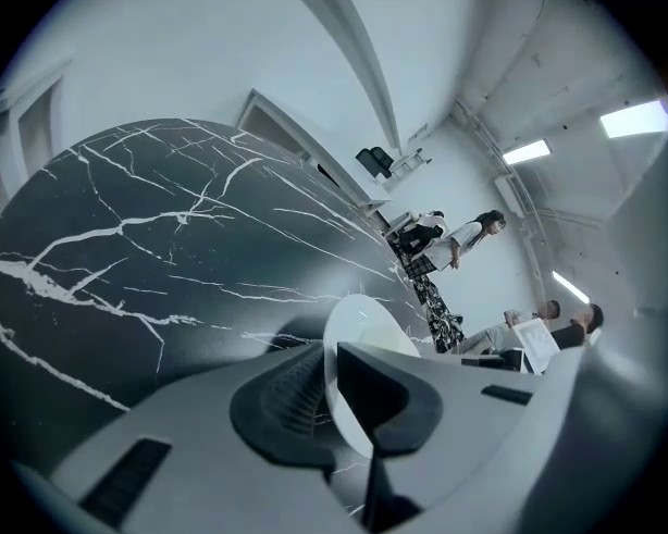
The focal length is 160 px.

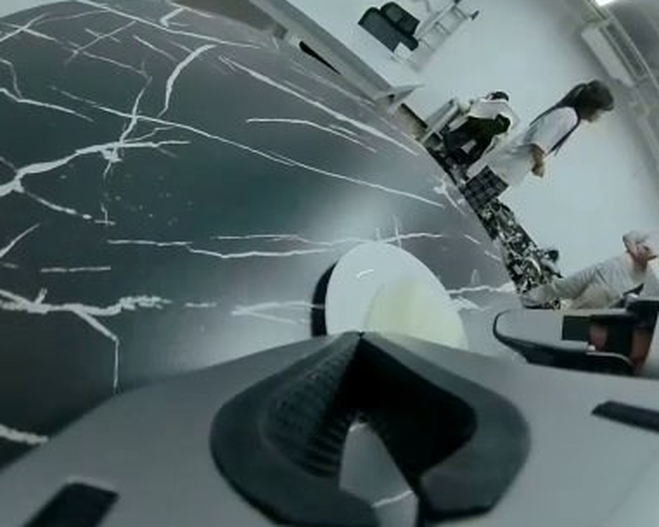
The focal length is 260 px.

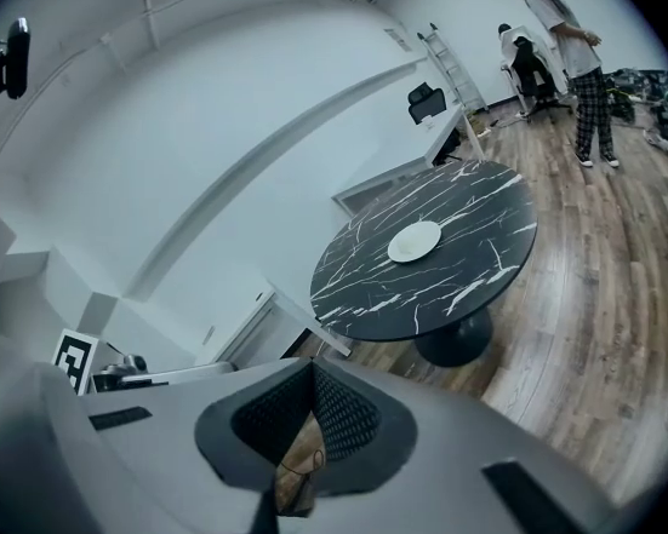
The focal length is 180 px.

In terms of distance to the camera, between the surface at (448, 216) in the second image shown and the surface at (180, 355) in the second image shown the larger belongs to the surface at (448, 216) in the second image shown.
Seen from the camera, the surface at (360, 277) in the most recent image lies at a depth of 557 mm.
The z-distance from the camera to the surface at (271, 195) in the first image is 249 mm.
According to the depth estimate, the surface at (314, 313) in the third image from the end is 183 mm from the camera.
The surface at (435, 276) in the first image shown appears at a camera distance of 4160 mm.
